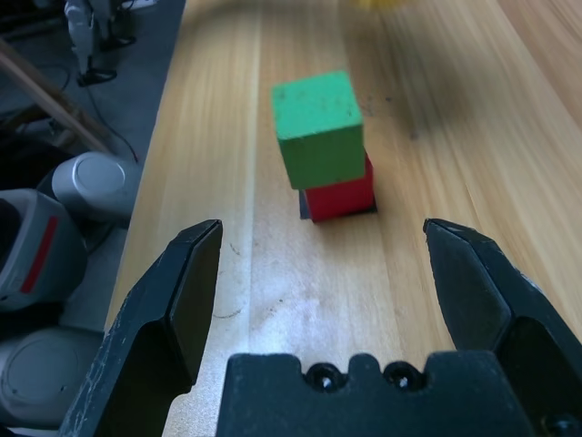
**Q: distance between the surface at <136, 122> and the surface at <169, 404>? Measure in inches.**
70.4 in

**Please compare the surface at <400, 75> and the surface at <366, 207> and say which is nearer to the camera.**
the surface at <366, 207>

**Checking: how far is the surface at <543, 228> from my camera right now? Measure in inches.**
7.8 in

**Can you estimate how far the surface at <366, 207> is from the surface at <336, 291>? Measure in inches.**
2.3 in

